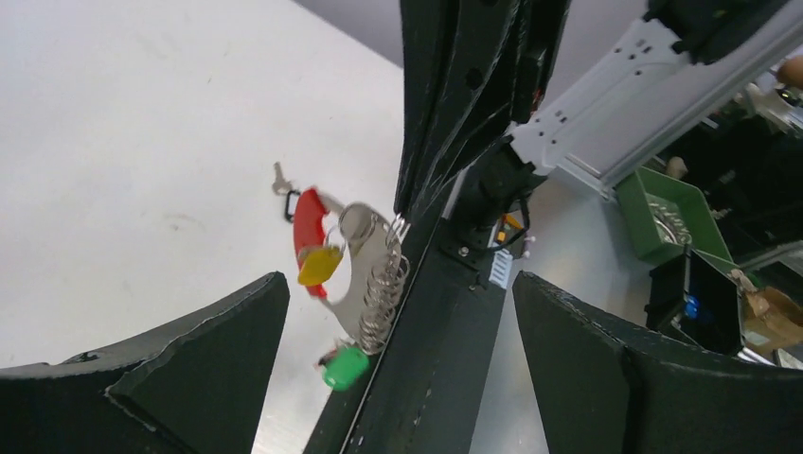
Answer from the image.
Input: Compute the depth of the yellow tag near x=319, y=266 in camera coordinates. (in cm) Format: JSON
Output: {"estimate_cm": 25.5}
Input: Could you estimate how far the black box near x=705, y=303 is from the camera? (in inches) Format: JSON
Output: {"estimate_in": 28.9}
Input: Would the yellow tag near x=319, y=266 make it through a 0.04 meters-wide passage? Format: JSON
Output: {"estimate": true}
